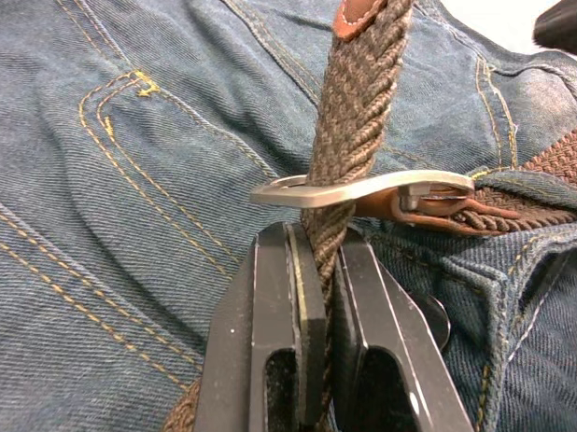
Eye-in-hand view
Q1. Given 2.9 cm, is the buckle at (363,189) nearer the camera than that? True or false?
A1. False.

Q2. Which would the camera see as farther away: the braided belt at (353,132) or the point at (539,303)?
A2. The point at (539,303).

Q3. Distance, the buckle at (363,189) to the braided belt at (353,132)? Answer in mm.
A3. 12 mm.

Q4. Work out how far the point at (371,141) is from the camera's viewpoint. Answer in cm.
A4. 6.9 cm.

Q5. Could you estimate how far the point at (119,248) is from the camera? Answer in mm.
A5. 98 mm.

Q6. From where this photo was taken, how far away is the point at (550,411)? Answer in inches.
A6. 3.4 in.

